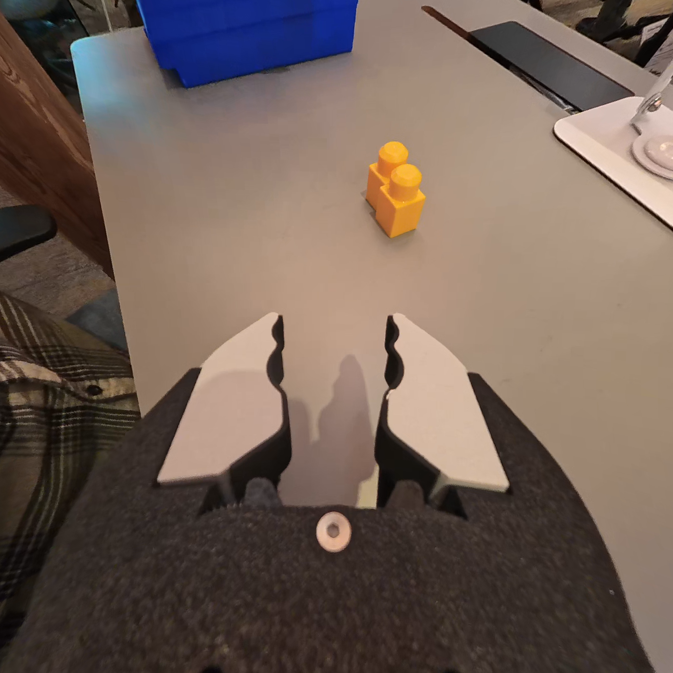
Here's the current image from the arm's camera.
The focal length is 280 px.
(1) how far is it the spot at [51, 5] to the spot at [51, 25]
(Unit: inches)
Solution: A straight line from the spot at [51, 5] to the spot at [51, 25] would be 8.0 inches long.
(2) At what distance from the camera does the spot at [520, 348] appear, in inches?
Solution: The spot at [520, 348] is at a depth of 9.3 inches.
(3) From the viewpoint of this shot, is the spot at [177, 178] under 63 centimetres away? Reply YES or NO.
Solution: YES
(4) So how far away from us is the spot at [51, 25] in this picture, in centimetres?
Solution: In camera coordinates, the spot at [51, 25] has a depth of 152.6 centimetres.
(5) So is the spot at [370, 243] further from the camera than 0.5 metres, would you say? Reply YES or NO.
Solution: NO
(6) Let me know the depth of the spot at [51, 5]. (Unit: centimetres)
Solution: The camera sees the spot at [51, 5] at a depth of 138.8 centimetres.
